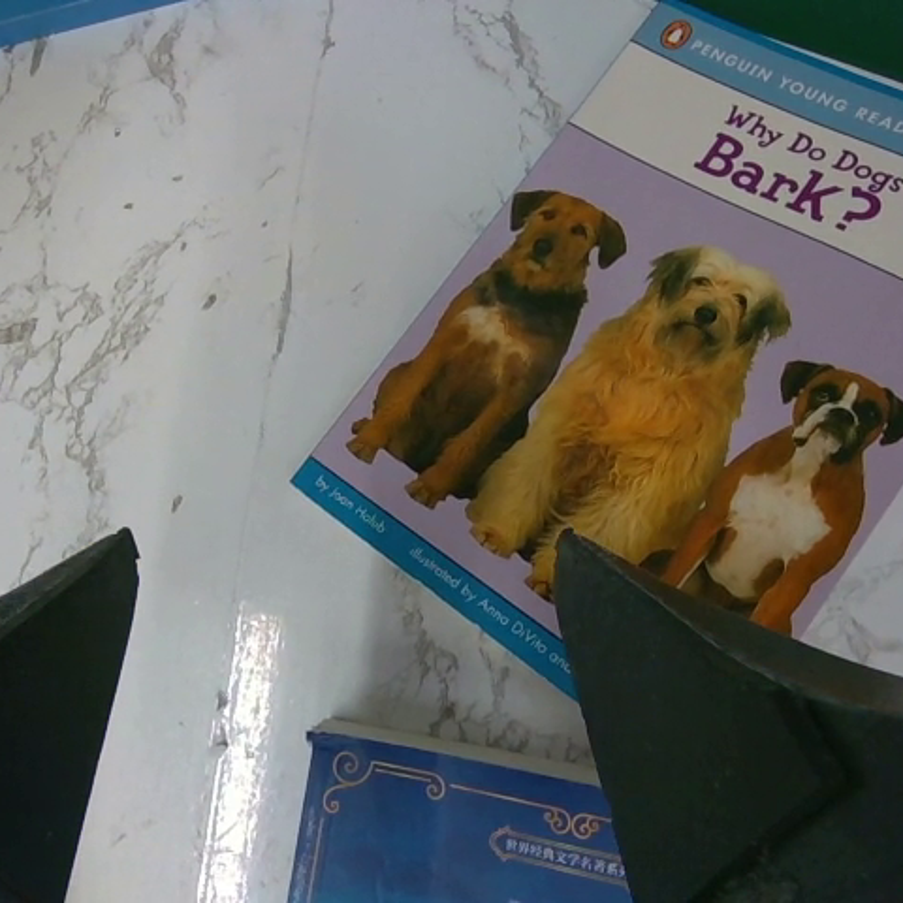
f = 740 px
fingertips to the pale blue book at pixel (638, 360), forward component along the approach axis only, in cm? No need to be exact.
10cm

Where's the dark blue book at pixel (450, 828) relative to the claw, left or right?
right

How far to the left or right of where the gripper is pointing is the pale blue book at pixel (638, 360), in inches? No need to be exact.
right by 4in

